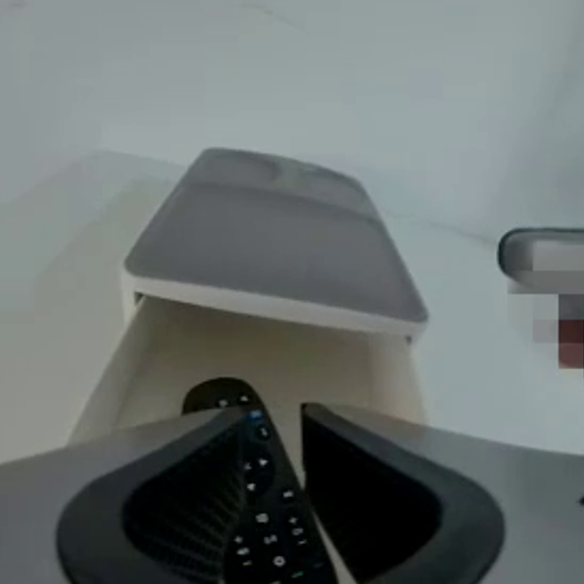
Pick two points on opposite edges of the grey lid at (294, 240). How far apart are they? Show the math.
Physical size ≈ 19.2 cm
Endpoints: (153, 217), (401, 258)
Size in the image = √((401 − 153)² + (258 − 217)²) = 251 px
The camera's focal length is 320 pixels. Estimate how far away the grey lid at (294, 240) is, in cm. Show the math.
Distance from the camera = focal length × physical size ÷ size in the image = 320 × 19.2 ÷ 251 = 24.5 cm
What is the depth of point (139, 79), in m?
0.45
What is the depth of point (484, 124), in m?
0.43
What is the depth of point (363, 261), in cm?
23.1
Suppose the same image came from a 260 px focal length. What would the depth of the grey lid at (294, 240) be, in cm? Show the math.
Distance from the camera = focal length × physical size ÷ size in the image = 260 × 19.2 ÷ 251 = 19.9 cm
